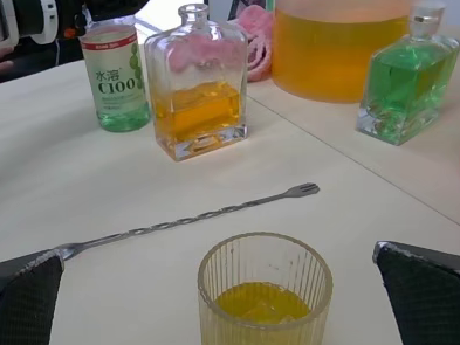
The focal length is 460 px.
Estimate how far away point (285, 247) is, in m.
0.257
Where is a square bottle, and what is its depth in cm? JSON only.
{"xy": [198, 84], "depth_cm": 45.4}
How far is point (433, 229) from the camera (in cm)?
38.4
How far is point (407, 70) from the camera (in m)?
0.447
